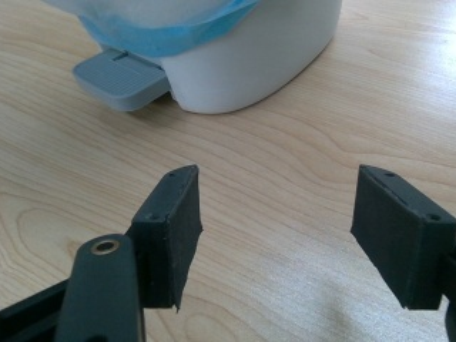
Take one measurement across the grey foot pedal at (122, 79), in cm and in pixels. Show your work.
True size ~ 4.2 cm
Endpoints: (93, 94), (153, 64)
Apparent size = sqrt((153 - 93)**2 + (94 - 64)**2) = 67 px
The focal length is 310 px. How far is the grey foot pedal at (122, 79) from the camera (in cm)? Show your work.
Distance = focal length * true size / apparent size = 310 * 4.2 / 67 = 19.4 cm
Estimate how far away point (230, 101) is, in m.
0.201
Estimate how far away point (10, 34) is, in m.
0.324
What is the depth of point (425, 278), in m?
0.073
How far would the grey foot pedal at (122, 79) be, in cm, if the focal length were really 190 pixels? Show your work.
Distance = focal length * true size / apparent size = 190 * 4.2 / 67 = 11.9 cm
